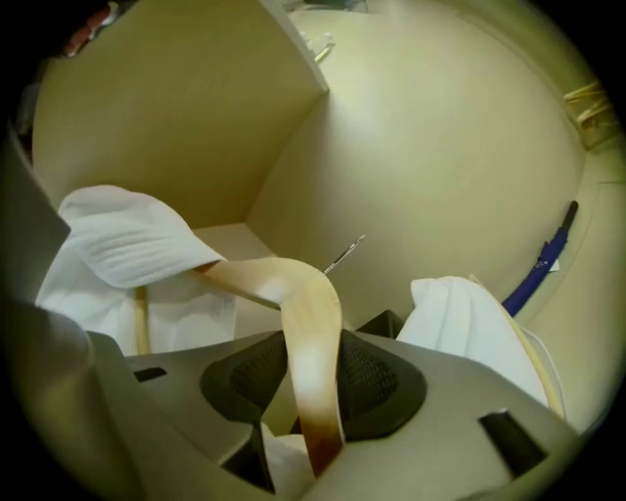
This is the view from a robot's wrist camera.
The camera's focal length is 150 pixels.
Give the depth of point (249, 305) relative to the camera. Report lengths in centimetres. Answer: around 33.5cm
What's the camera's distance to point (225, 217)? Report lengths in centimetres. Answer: around 44.7cm
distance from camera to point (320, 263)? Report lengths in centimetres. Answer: around 47.0cm
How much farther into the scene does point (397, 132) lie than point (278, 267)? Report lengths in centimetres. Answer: around 18.3cm
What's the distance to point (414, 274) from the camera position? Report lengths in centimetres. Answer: around 37.0cm
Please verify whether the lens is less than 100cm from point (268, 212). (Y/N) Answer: Y
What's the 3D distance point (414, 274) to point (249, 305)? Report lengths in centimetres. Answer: around 44.4cm
